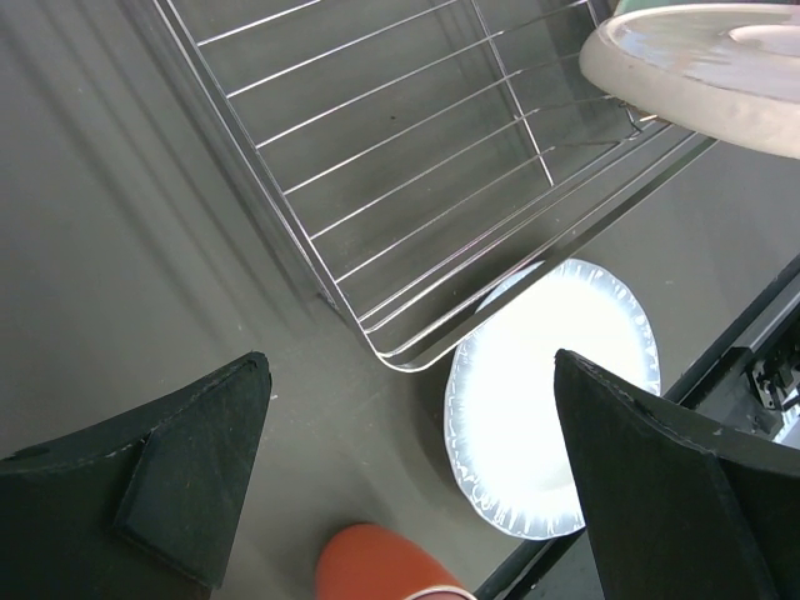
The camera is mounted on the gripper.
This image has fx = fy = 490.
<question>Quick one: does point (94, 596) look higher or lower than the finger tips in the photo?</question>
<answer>Lower</answer>
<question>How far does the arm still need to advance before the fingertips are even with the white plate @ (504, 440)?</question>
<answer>Approximately 7.9 centimetres</answer>
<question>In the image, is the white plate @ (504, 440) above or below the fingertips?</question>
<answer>Below</answer>
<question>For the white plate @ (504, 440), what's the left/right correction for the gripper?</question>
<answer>7.4 centimetres to the right</answer>
